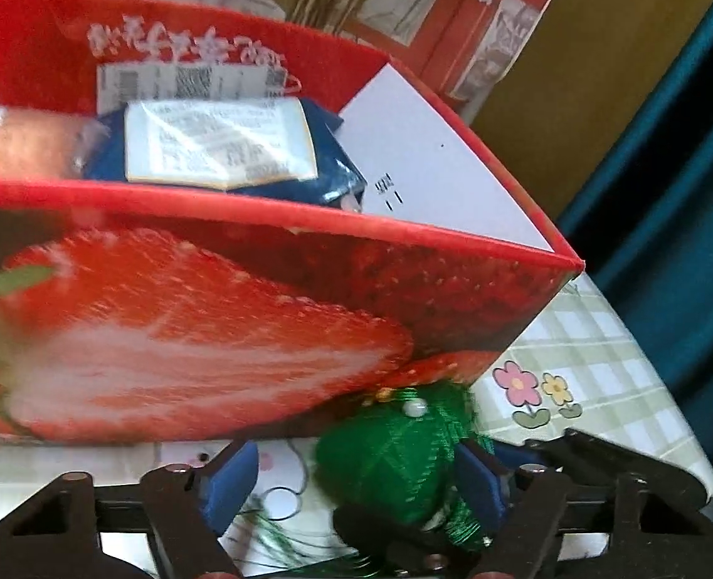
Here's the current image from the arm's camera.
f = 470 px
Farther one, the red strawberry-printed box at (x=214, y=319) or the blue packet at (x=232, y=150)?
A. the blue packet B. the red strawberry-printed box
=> A
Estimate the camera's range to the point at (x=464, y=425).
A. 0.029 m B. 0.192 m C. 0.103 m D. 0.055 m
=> B
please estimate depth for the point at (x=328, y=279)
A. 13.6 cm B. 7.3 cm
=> A
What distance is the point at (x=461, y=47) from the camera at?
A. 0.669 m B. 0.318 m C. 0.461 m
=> C
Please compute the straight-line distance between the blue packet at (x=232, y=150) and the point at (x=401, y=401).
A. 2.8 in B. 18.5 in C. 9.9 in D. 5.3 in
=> D
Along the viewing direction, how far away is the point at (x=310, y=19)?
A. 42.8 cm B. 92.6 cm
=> A
